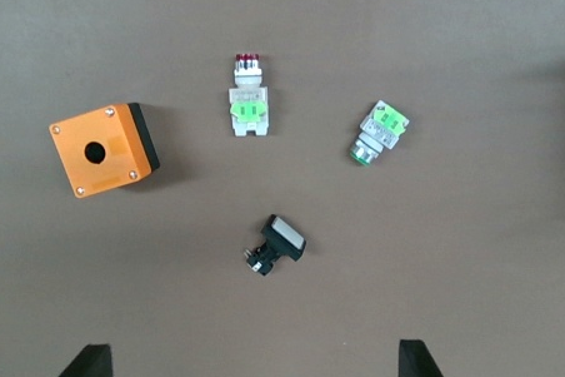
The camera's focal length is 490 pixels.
In reality, the orange-faced box seen at x=105, y=148 is 9 cm wide.
